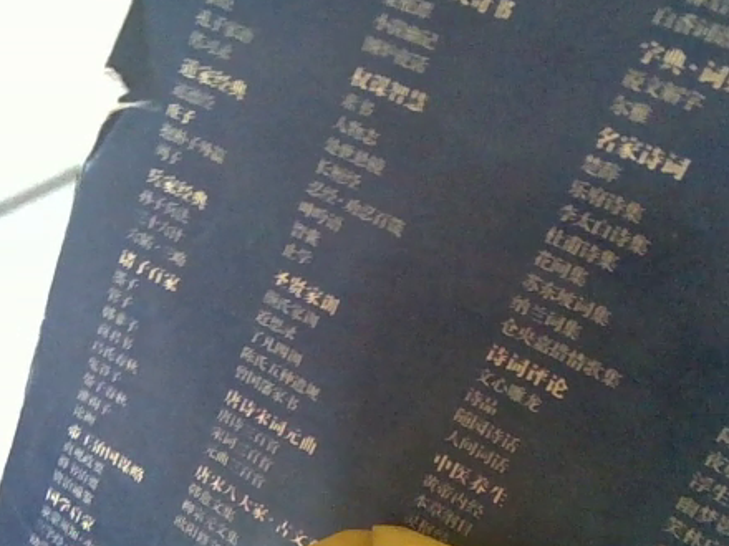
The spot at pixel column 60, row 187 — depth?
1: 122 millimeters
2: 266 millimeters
1

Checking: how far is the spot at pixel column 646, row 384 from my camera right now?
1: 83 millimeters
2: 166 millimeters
1

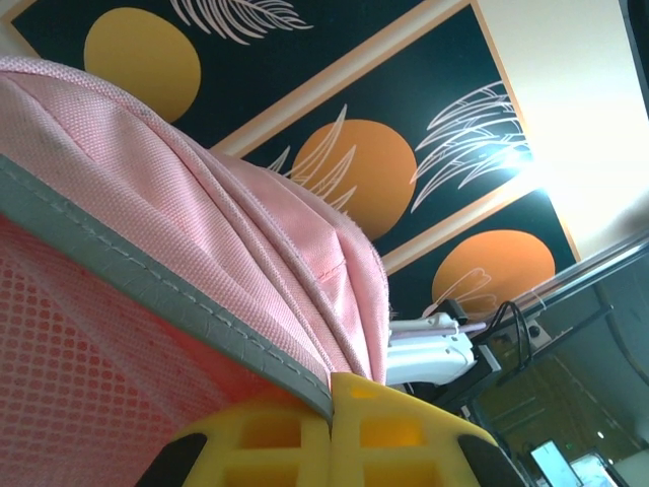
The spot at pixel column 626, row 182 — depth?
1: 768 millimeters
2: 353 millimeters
1

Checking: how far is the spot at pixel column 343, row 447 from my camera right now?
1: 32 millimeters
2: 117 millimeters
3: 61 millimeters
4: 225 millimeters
3

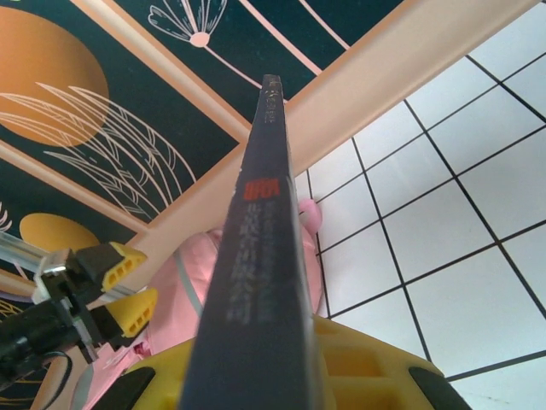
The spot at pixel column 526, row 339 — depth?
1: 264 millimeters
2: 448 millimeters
1

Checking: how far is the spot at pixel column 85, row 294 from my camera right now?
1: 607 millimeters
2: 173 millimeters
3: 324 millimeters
3

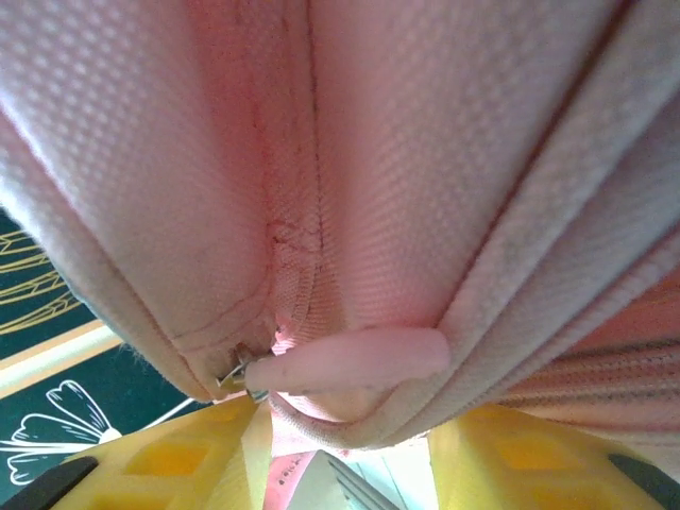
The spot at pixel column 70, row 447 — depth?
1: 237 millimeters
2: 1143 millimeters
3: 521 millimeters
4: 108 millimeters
3

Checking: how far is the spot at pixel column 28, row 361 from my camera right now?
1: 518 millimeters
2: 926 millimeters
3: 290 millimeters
1

